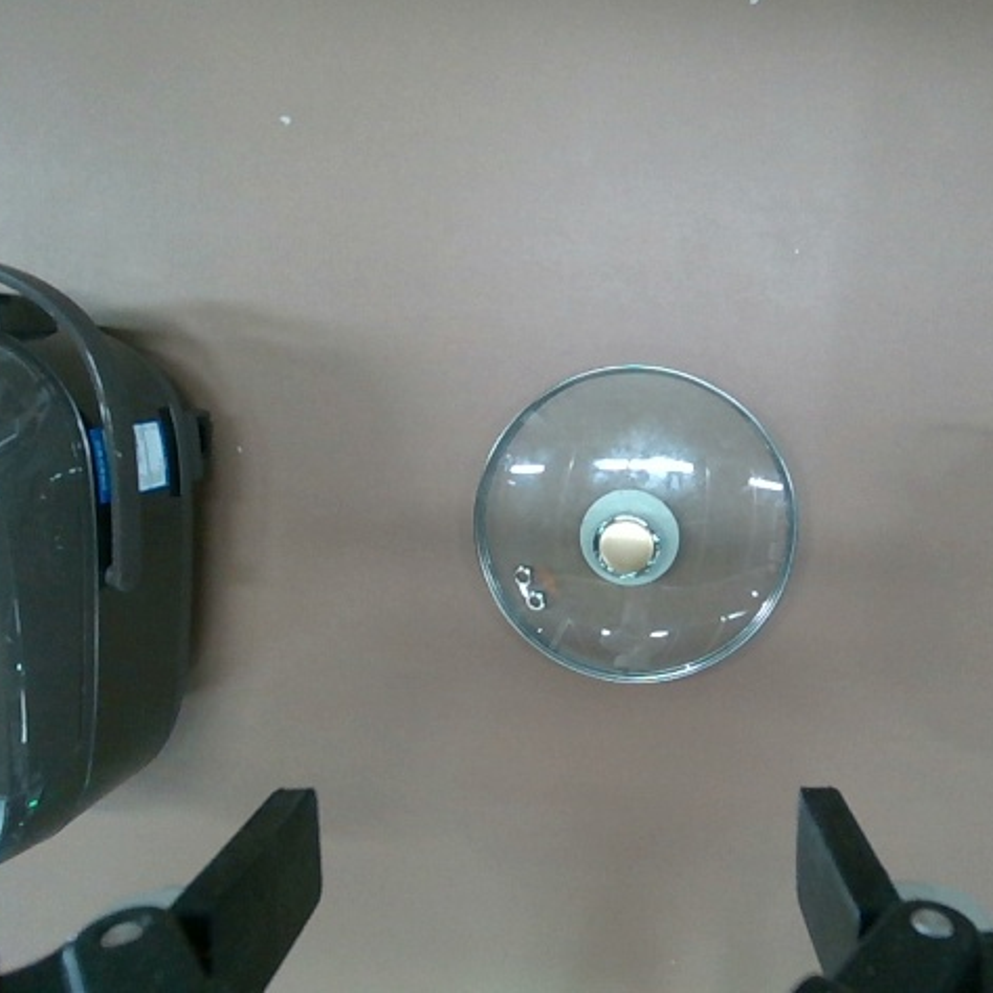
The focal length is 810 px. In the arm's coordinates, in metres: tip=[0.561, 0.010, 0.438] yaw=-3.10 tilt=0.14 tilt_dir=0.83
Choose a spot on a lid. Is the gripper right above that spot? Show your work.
Lid: at (635, 505)
Where the gripper would land: (657, 470)
Error right in the image ≈ -0.014 m
Error up in the image ≈ -0.019 m
Image right, in the arm's axes = (cos(yaw), sin(yaw)) = (cos(-3.10), sin(-3.10)) = (-0.999, -0.042)
Image up, in the arm's axes = (-sin(yaw), cos(yaw)) = (0.042, -0.999)
Move = error right × image right + error up × image up = -0.014 × (-0.999, -0.042) + (-0.019) × (0.042, -0.999) = (0.013, 0.020) m
Goal = tip + move = (0.561, 0.010) + (0.013, 0.020) = (0.574, 0.030) m
Distance to move = √(0.013² + 0.020²) = 0.024 m
Lined up (within 0.02 m)? 0.024 ≥ 0.02, so no
